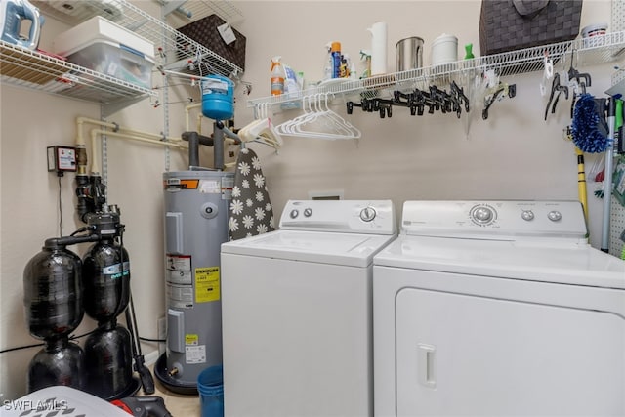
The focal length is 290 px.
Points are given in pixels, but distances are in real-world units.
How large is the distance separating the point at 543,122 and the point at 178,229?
206 cm

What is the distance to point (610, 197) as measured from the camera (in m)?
1.28

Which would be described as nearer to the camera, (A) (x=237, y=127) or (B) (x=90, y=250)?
(B) (x=90, y=250)

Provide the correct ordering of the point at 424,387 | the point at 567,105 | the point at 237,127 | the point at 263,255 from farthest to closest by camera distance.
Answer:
the point at 237,127
the point at 567,105
the point at 263,255
the point at 424,387

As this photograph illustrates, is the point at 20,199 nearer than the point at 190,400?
Yes

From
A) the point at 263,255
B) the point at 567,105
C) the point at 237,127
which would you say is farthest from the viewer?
the point at 237,127

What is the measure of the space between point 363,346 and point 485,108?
1.28 meters

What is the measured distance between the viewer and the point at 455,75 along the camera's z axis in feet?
4.67

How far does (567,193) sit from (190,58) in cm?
232

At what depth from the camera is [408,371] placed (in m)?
0.96

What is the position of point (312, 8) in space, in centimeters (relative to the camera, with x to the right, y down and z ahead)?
(0, -139, 202)

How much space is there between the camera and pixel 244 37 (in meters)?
2.23

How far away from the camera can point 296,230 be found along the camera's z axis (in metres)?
1.71

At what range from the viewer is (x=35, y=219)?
4.76 ft

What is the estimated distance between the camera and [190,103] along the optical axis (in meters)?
2.26

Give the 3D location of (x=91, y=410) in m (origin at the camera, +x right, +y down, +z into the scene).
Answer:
(-0.84, 0.77, 1.10)

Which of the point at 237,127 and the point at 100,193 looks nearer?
the point at 100,193

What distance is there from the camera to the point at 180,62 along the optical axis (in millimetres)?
1969

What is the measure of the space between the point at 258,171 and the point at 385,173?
0.82m

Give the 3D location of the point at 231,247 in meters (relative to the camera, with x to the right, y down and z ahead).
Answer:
(-0.35, 0.17, 1.27)

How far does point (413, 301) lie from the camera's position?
37.3 inches

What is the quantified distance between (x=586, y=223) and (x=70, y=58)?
8.06 feet

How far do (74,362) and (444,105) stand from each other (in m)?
2.17
